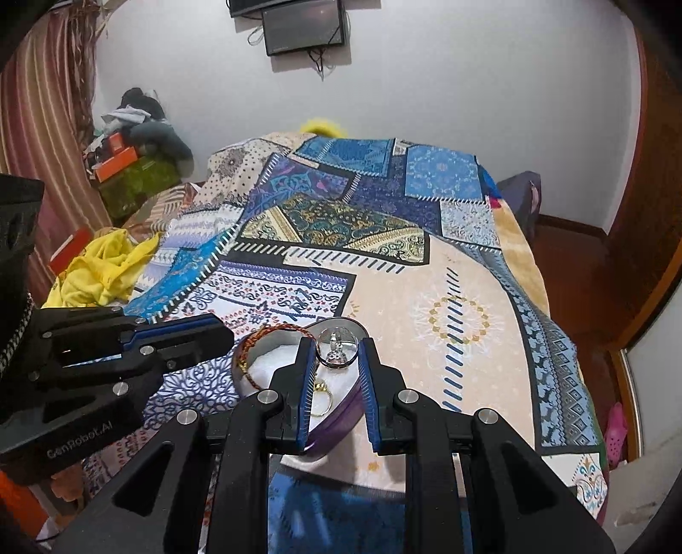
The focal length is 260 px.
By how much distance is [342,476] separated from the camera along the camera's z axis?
0.125 meters

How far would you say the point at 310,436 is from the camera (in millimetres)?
124

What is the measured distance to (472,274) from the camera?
0.826 ft

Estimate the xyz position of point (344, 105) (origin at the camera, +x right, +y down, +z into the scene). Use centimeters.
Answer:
(6.4, -90.0, 113.1)

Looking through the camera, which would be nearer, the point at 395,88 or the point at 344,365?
the point at 344,365

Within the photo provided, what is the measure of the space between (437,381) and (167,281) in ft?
1.041

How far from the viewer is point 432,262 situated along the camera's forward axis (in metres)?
0.270

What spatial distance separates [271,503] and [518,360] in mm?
201

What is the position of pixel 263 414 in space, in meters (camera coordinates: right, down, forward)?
(-0.020, 0.040, 0.070)

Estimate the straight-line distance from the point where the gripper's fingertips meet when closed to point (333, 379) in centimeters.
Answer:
4.3

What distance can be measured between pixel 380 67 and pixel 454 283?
4.130ft

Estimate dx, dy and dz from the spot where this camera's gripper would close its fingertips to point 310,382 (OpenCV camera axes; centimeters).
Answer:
(-0.9, -0.1, -4.1)

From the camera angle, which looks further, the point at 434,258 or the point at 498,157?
the point at 498,157

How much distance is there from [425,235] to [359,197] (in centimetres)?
27.8

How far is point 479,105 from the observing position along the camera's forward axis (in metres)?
0.950

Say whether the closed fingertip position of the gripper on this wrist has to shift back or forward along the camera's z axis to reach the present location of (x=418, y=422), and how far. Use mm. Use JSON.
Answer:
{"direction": "back", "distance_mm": 65}

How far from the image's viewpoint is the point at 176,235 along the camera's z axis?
0.533 meters

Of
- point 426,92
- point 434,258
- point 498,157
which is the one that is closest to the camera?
point 434,258

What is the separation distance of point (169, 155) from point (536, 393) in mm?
1930

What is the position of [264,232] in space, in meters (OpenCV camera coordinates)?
(-0.088, -0.064, 0.330)

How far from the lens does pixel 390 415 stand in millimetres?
72

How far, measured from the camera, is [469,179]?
0.544 metres

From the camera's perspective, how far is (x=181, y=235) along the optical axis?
1.732ft

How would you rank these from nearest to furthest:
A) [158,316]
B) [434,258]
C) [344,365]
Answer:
1. [344,365]
2. [158,316]
3. [434,258]

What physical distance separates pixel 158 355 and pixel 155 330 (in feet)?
0.075

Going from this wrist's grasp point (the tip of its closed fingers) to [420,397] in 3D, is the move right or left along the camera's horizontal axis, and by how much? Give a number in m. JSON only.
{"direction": "right", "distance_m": 0.027}
